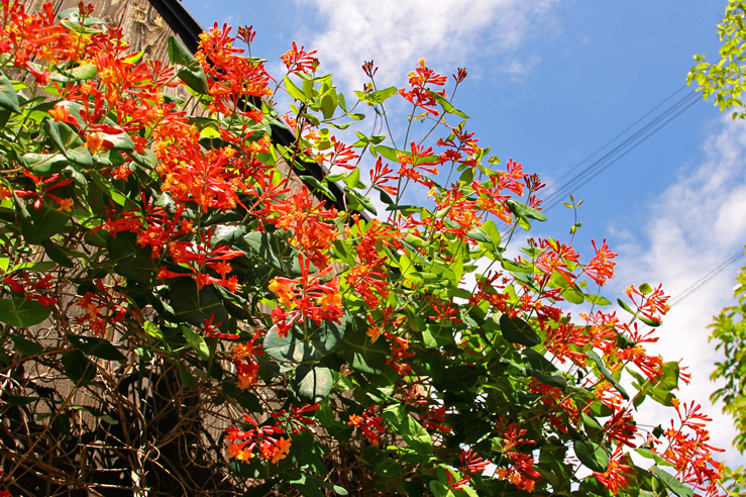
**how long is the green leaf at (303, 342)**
Best guess, 8.0 centimeters.

